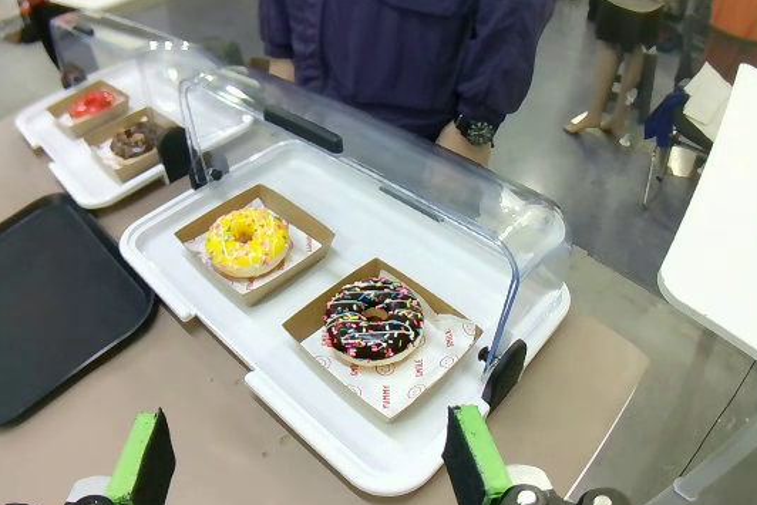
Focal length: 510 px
> is the yellow donut at column 249, row 243 thinner than 5cm across
(yes/no)
No
> Would you mind estimating how wide the sprinkled chocolate donut at column 373, row 319 is?
About 9.1cm
> For my depth test, please say which of the sprinkled chocolate donut at column 373, row 319 and the cardboard holder at column 288, row 211 is the farther object.
The cardboard holder
> Estimate the distance between the camera and the black tray at column 41, row 298.
About 55.8cm
